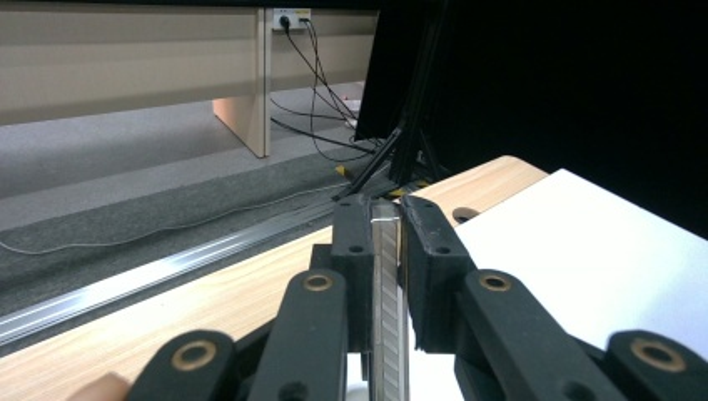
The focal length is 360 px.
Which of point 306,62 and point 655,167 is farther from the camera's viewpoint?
point 306,62

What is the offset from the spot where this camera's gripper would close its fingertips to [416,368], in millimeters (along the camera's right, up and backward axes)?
(43, -132, -186)

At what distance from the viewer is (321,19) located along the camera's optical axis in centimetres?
152.3

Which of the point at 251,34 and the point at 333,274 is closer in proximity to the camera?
the point at 333,274

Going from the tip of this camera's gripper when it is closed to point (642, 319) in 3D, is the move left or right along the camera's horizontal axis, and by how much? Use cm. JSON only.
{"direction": "right", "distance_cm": 29.4}

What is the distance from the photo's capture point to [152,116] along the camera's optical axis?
6.511ft

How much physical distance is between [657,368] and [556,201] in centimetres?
55.7

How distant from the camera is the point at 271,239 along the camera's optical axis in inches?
53.71

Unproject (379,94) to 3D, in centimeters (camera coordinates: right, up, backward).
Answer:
(11.0, 44.7, -152.1)

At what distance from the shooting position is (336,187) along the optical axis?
166.4 centimetres

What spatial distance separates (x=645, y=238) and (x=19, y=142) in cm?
225.5

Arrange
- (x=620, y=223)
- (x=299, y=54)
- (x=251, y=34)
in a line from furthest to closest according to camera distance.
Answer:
1. (x=299, y=54)
2. (x=251, y=34)
3. (x=620, y=223)

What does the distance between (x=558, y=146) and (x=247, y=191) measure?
1180 mm

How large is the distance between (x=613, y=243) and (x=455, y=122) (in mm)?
990

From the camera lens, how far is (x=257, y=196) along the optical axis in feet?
5.05

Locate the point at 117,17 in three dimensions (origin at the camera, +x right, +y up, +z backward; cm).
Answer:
(-75.0, 58.3, -114.1)

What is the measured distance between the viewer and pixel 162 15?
1210 millimetres

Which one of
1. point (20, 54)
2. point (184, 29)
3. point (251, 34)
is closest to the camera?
point (20, 54)

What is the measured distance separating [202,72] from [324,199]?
27.49 inches

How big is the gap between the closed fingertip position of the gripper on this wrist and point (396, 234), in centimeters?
1.6

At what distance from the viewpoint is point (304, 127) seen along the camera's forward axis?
2100mm

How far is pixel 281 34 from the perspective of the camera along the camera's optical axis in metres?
1.47

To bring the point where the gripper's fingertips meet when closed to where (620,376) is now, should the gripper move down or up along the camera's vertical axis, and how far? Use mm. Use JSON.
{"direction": "down", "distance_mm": 18}

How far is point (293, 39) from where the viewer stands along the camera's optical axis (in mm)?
1493

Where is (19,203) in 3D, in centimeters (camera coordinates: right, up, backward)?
(-124.3, -0.8, -133.6)

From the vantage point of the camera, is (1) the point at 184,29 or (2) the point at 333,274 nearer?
(2) the point at 333,274

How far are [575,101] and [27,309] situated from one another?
5.450ft
